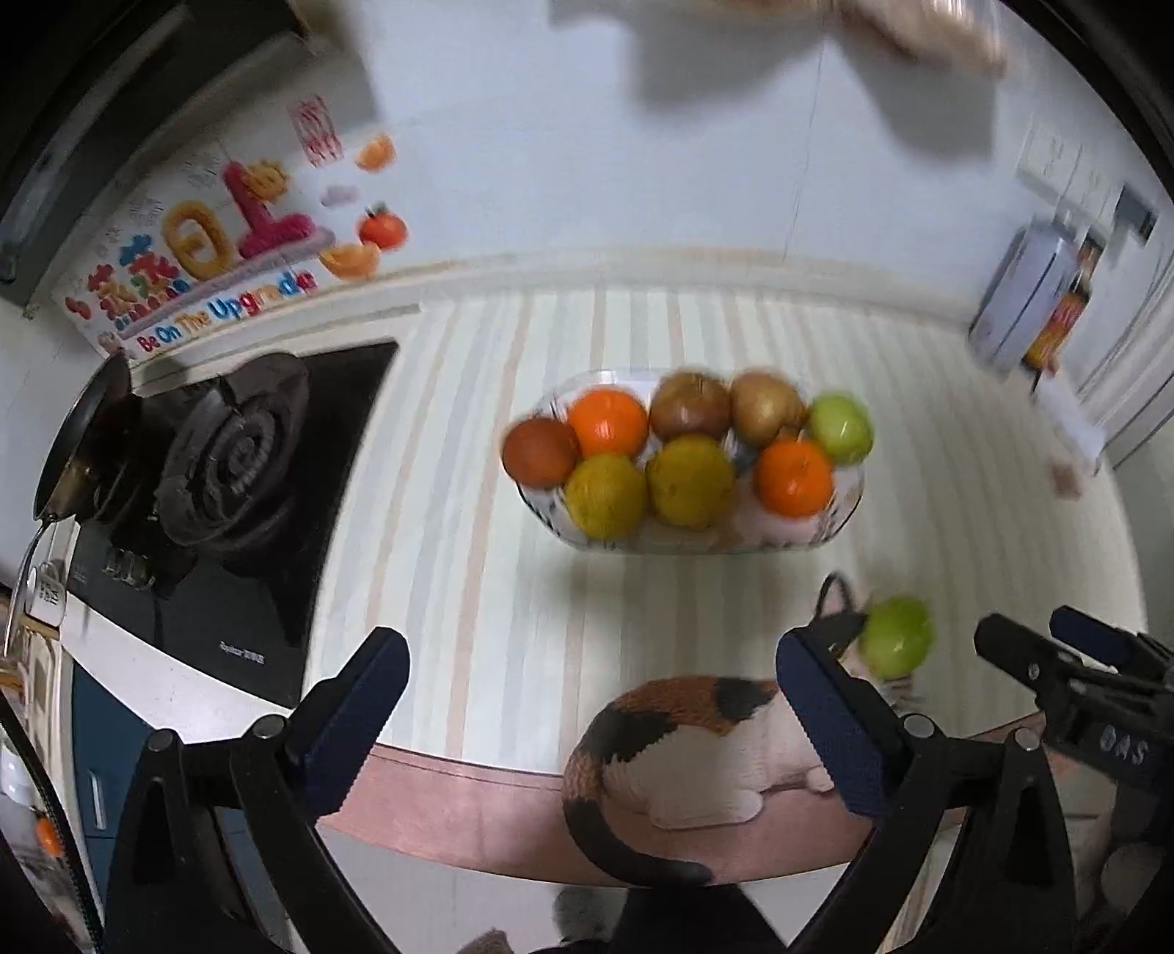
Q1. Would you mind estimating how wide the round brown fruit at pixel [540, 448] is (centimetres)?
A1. Probably around 5.4 cm.

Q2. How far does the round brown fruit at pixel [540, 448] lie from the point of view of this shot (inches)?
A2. Somewhere near 11.9 in.

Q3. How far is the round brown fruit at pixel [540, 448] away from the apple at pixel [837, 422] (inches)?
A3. Looks like 8.6 in.

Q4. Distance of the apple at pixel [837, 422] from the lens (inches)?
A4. It's about 11.6 in away.

